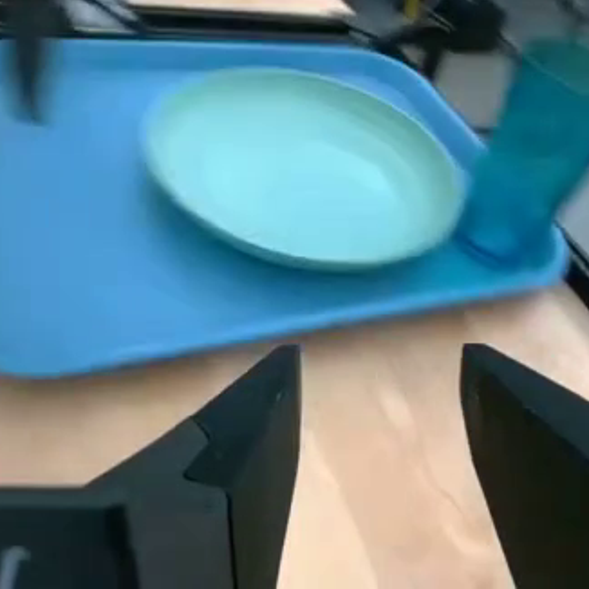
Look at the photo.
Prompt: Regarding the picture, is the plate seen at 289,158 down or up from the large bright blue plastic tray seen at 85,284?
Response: up

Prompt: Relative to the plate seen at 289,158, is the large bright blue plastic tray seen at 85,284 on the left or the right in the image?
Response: left

